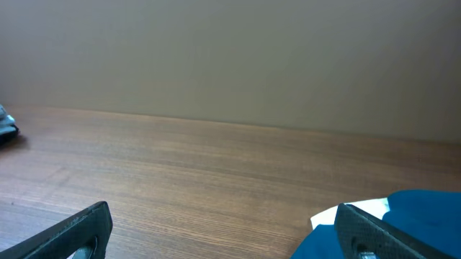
lateral delta fingertips to the blue cloth at (425, 212)
(in cm) Use signs: + is left.
-27.0
Does the TCP fall short of the blue cloth at (425, 212) after 30 cm along its heading? Write 1 for yes and 0 for no.
0
